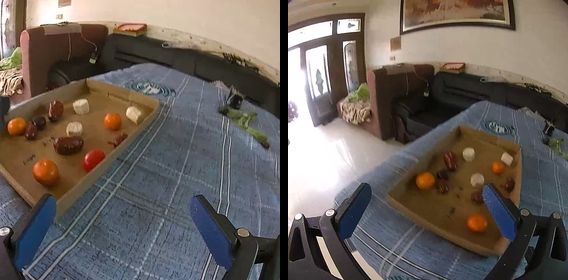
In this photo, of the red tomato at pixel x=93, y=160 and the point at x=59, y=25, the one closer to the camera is the red tomato at pixel x=93, y=160.
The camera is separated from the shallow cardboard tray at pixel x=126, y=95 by 38.1cm.
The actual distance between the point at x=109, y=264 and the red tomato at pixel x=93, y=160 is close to 12.5cm.
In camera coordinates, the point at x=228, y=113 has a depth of 46.9cm.
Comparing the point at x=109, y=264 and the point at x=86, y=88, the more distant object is the point at x=86, y=88.
